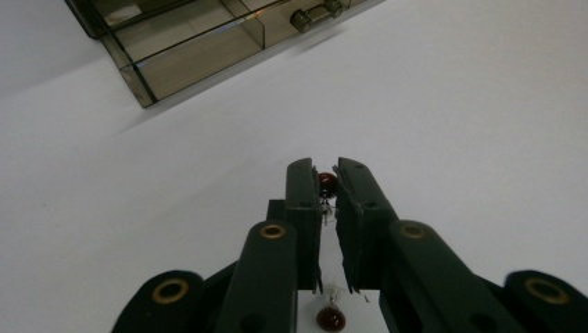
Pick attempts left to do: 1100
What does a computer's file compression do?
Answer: It makes files take up less storage space.
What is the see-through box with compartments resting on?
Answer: The see-through box is resting on a plain white surface.
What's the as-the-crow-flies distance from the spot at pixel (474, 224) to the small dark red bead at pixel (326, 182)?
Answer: The direct distance between the spot at pixel (474, 224) and the small dark red bead at pixel (326, 182) works out to 94 mm.
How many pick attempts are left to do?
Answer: There are 1100 pick attempts left to do.
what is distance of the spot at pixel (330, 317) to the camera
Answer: The scene depth at the spot at pixel (330, 317) is 123 mm.
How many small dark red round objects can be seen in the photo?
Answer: Two
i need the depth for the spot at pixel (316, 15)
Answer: Along the camera's viewing axis, the spot at pixel (316, 15) is 182 mm out.
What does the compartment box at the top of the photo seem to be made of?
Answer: Tinted clear plastic
